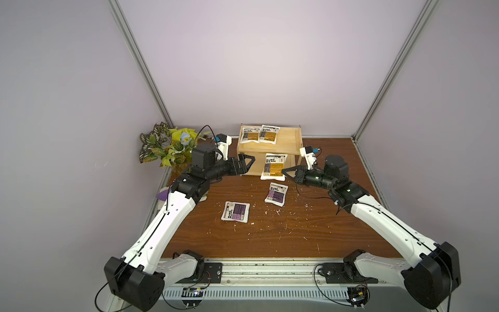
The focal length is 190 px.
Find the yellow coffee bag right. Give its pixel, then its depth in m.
(249, 134), 0.933 m
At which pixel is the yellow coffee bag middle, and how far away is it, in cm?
(268, 133), 93.0 cm
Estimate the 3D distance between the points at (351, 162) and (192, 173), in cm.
93.7
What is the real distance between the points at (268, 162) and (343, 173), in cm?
29.6
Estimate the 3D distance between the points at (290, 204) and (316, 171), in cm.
34.3
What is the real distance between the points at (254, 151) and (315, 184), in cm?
35.8
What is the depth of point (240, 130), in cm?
96.1
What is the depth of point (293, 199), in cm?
96.0
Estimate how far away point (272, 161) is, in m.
0.769
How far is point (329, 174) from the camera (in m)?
0.593
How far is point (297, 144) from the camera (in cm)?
91.7
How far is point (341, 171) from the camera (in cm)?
55.5
